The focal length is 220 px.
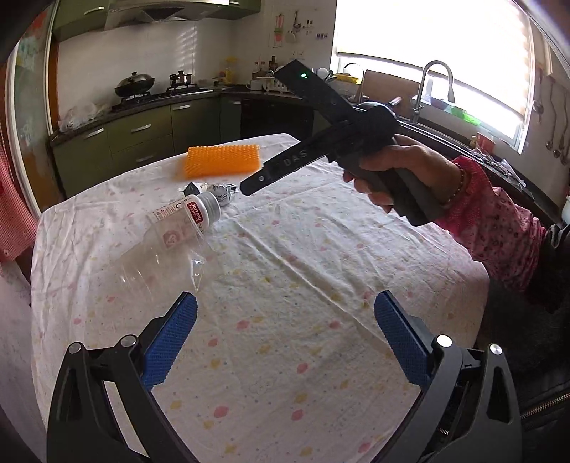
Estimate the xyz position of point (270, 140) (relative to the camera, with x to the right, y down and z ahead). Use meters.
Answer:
(-0.029, -0.226, 0.491)

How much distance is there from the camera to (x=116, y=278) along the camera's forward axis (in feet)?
0.607

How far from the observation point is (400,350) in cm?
7.5

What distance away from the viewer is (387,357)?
0.495 feet

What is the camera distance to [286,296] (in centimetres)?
19.7

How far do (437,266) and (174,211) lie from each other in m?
0.326

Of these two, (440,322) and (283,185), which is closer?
(440,322)

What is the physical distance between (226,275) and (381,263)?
6.79 inches

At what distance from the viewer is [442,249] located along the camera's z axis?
266mm

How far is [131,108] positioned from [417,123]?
1.713 meters

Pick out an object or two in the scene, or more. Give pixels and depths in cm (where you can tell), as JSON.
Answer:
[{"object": "sink", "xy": [423, 128]}, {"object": "white cloth", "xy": [303, 285], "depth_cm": 20.8}, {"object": "clear plastic container", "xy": [160, 263]}]

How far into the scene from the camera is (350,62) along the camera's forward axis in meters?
1.163

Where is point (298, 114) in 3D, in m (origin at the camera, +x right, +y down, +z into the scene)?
(0.080, -0.624, 1.013)

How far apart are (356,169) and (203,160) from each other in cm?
27.3

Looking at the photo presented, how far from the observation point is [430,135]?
65.8cm

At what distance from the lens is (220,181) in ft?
1.167

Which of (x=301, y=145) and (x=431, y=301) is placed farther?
(x=431, y=301)

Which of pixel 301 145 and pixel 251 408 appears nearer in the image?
pixel 251 408
